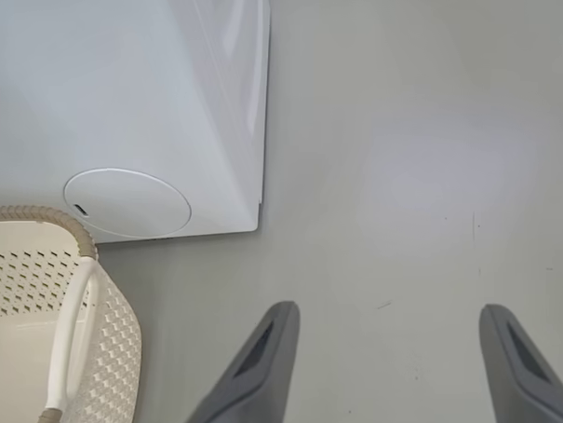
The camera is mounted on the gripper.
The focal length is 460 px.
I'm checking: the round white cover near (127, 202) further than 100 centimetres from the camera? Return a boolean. false
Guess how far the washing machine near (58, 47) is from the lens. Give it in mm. 304 millimetres.
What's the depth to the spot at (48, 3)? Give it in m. It's roughly 0.282 metres from the lens.
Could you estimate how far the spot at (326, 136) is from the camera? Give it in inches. 20.9 inches from the camera.
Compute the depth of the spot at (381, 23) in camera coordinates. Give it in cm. It's roughly 63.3 centimetres from the lens.
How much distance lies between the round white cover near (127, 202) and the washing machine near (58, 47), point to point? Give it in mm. roughly 152 millimetres
